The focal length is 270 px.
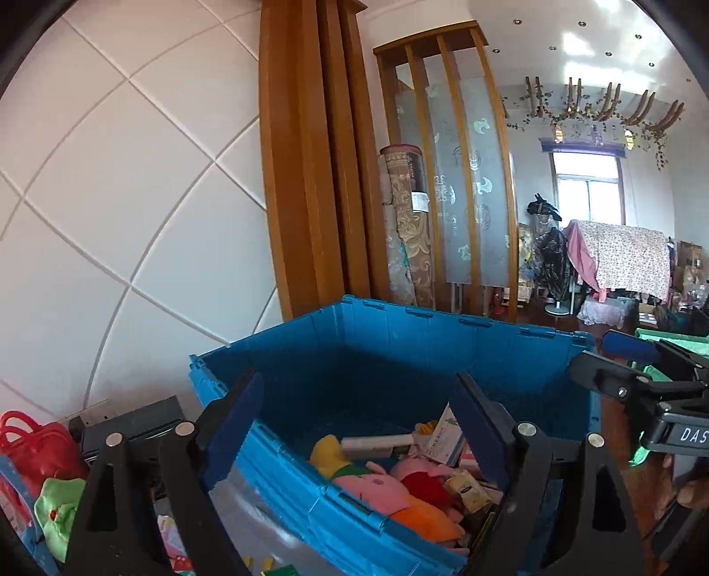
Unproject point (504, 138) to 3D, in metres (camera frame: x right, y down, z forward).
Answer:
(0.722, -0.766, 0.979)

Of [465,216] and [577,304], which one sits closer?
[465,216]

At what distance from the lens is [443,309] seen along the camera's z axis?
1505mm

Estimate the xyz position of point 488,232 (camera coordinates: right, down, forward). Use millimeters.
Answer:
(691, -341, 1234)

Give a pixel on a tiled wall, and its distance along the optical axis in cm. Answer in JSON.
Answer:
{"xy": [132, 199], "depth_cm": 47.1}

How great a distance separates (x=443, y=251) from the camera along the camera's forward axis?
1429mm

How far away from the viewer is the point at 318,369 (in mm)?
610

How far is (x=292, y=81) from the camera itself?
2.136 feet

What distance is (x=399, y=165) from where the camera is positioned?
1.092 metres

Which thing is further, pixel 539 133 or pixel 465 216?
pixel 539 133

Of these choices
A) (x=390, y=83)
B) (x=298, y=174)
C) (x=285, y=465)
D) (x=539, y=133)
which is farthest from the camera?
(x=539, y=133)

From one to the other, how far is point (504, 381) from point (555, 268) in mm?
3281

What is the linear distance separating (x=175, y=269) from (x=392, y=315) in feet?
1.822

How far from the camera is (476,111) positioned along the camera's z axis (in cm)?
104.1

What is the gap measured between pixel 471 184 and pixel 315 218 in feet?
2.851

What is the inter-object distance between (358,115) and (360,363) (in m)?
0.886

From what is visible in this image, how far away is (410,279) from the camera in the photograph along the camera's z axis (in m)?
1.180

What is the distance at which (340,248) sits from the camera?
3.011ft
